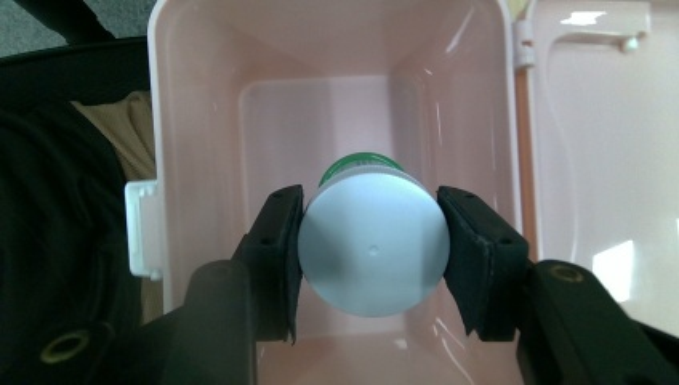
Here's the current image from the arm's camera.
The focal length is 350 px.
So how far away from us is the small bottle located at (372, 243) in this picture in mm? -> 89
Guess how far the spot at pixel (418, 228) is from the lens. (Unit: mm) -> 88
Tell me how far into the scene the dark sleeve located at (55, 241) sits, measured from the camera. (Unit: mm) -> 300
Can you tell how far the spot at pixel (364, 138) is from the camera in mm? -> 277
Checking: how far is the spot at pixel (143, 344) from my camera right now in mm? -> 62
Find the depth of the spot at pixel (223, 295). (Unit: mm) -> 63
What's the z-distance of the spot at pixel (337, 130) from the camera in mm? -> 277
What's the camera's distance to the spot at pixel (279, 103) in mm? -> 277
